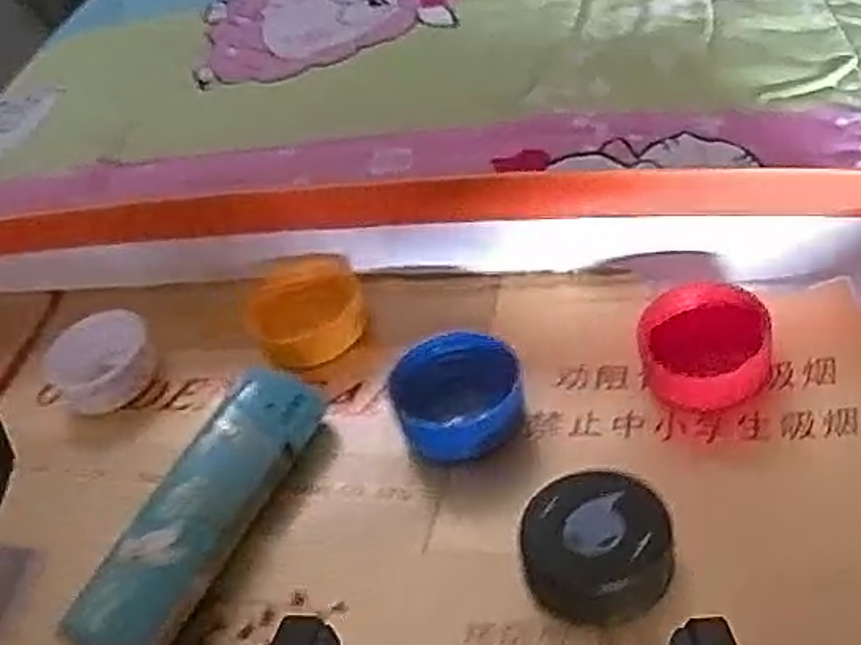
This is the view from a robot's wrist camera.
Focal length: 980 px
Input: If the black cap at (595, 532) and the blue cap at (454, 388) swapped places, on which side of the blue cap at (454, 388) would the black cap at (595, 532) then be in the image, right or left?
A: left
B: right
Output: A
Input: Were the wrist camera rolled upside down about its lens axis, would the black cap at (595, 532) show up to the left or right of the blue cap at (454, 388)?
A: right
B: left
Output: B
